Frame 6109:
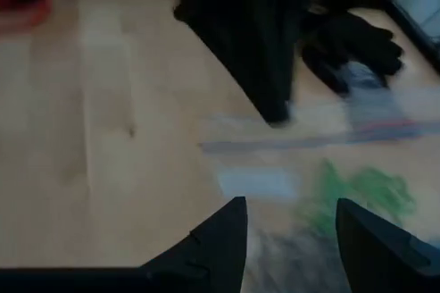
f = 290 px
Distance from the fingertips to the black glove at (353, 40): 0.37 metres.
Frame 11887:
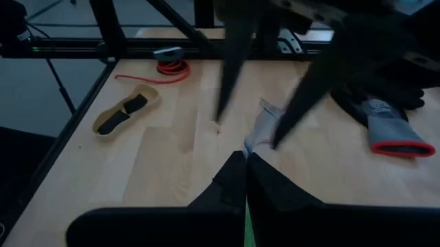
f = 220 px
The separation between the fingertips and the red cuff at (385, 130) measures 0.36 metres.
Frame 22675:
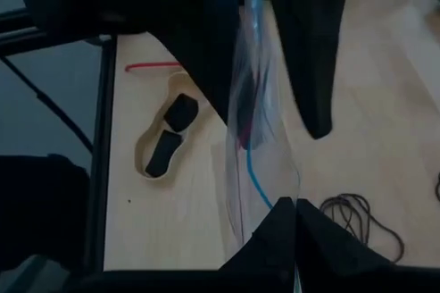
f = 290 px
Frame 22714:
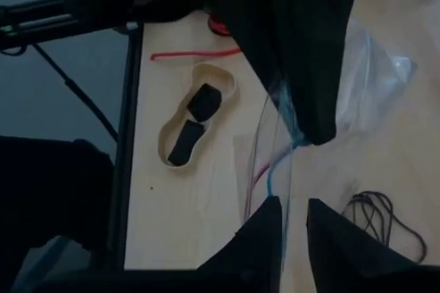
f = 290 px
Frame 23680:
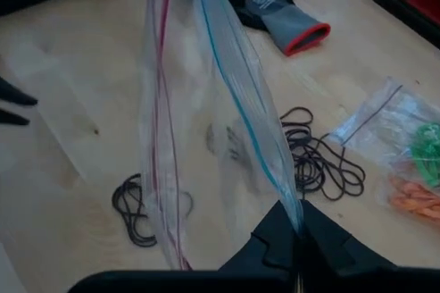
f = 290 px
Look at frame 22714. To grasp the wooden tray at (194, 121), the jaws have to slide left.
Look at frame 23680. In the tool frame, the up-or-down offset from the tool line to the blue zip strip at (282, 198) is 0.01 metres up.
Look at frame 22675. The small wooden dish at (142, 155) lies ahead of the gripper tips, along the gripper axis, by 0.21 metres.
